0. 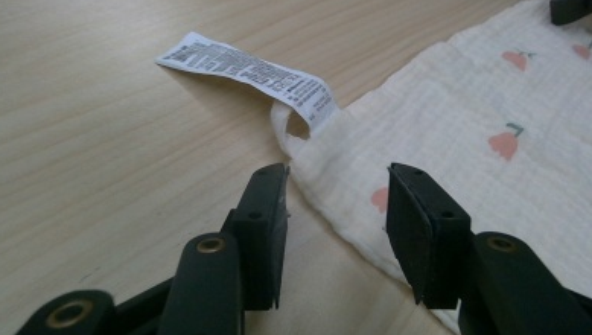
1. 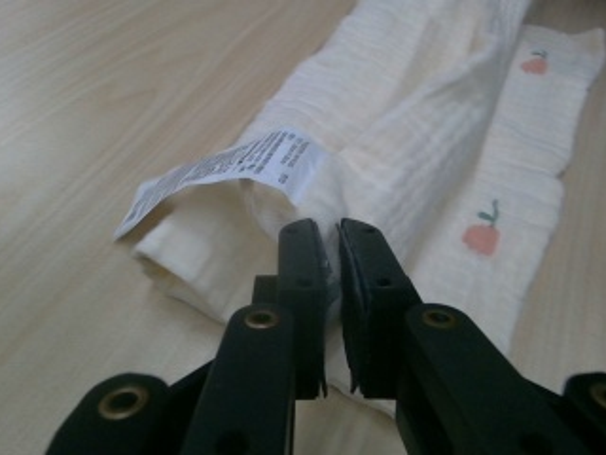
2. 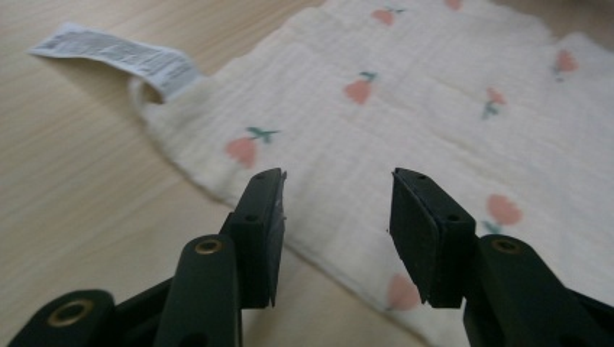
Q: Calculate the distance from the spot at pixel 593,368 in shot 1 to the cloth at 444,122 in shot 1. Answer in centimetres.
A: 11.6cm
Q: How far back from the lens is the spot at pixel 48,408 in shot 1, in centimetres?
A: 12.2cm
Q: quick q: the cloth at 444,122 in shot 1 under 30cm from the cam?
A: yes
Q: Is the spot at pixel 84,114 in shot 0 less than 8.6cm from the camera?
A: no
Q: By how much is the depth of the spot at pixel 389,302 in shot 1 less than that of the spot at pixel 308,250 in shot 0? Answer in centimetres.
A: 5.1cm
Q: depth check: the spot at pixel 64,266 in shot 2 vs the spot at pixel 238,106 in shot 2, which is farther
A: the spot at pixel 238,106 in shot 2
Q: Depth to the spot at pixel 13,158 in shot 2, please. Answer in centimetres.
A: 13.7cm
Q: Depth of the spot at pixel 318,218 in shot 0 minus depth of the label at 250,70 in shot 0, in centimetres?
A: -2.6cm
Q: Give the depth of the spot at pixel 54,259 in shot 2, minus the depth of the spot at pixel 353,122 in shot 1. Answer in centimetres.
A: -7.0cm
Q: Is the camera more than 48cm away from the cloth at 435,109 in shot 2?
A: no
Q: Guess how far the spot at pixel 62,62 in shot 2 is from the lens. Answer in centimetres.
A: 16.5cm
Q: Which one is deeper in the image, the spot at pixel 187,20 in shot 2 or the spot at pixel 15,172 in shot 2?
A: the spot at pixel 187,20 in shot 2
